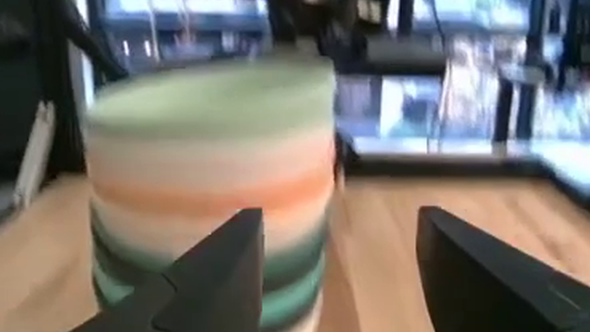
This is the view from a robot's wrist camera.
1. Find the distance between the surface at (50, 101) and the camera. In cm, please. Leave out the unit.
74.5
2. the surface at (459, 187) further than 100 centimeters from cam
no
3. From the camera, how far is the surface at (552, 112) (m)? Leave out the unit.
3.769
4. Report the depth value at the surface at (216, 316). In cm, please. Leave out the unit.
6.7
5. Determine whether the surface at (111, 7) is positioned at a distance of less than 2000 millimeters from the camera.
no
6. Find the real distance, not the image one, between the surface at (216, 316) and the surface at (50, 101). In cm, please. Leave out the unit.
76.9
